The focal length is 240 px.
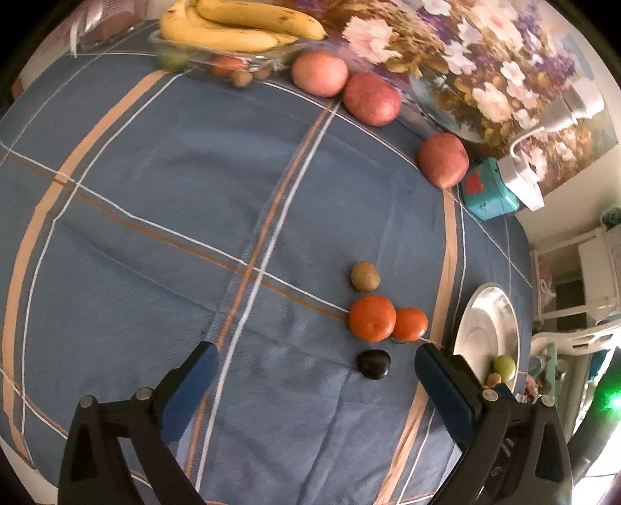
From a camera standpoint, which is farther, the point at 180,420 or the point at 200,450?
the point at 200,450

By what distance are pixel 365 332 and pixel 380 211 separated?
0.423 ft

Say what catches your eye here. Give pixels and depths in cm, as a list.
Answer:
- kiwi (365, 276): 19.8 cm
- tablecloth (155, 233): 15.5 cm
- dark plum (373, 363): 18.8 cm

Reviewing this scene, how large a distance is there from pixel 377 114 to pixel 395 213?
5.32 inches

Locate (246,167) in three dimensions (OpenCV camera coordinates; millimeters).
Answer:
(-61, -94, 194)

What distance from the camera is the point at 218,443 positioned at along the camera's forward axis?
0.14m

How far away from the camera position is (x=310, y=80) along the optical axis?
224mm

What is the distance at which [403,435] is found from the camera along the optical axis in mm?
202

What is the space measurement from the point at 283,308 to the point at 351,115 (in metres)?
0.26

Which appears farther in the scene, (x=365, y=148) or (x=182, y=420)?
(x=365, y=148)

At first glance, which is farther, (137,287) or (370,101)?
(370,101)

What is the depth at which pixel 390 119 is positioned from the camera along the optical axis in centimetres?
25.6

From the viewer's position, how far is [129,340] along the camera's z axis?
0.434 feet

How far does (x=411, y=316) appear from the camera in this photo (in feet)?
0.66

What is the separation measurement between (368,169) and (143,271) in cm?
24.4

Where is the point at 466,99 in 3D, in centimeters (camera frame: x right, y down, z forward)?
(23.0, -26.1, 23.3)

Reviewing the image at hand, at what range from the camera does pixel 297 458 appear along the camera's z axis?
0.520 feet

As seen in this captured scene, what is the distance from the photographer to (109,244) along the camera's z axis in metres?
0.14
